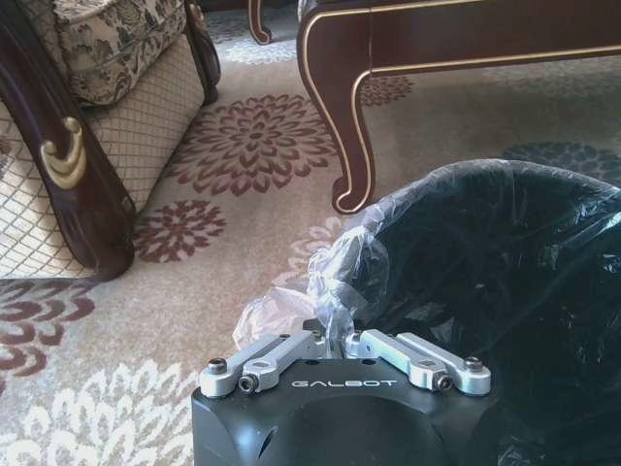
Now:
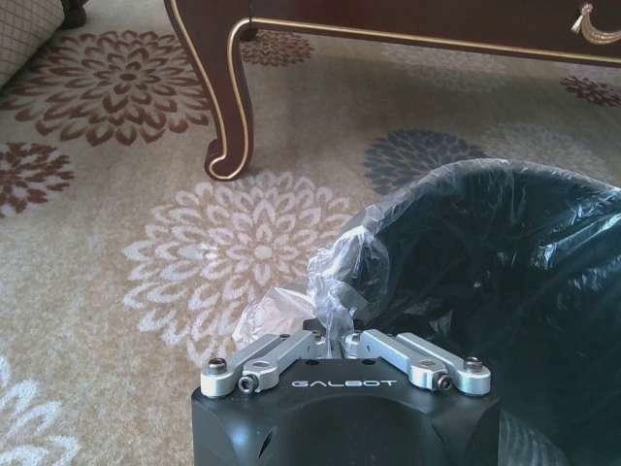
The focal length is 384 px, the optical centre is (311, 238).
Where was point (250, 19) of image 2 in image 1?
[370, 71]
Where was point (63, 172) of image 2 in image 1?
[217, 220]
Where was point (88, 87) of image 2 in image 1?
[227, 149]
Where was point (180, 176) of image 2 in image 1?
[311, 213]
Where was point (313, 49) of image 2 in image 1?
[413, 84]
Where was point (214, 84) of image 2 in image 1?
[339, 130]
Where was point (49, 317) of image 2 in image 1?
[224, 339]
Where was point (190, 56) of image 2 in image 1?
[320, 109]
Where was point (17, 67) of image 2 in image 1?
[177, 142]
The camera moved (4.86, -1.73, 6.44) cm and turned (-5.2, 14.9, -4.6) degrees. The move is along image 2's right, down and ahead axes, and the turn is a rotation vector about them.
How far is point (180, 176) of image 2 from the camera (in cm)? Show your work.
Match in image 1: (311, 213)
Lens distortion: small
Corrected for the turn = (311, 213) rotated by (5.2, -14.9, 4.6) degrees = (212, 172)
Parallax in x = 212 - 180 = 32 px
Pixels from centre = 212 - 311 = -99 px
Depth = (focal length * move right - pixels from centre * move ahead) / parallax = (384 * 4.86 - (-99) * 6.44) / 32 = (1866.24 - (-637.56)) / 32 = 2503.8 / 32 = 78.2 cm
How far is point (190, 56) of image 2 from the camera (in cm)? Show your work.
Match in image 1: (320, 109)
Lens distortion: small
Corrected for the turn = (320, 109) rotated by (5.2, -14.9, 4.6) degrees = (230, 62)
Parallax in x = 230 - 190 = 40 px
Pixels from centre = 230 - 311 = -81 px
Depth = (focal length * move right - pixels from centre * move ahead) / parallax = (384 * 4.86 - (-81) * 6.44) / 40 = (1866.24 - (-521.64)) / 40 = 2387.88 / 40 = 59.7 cm
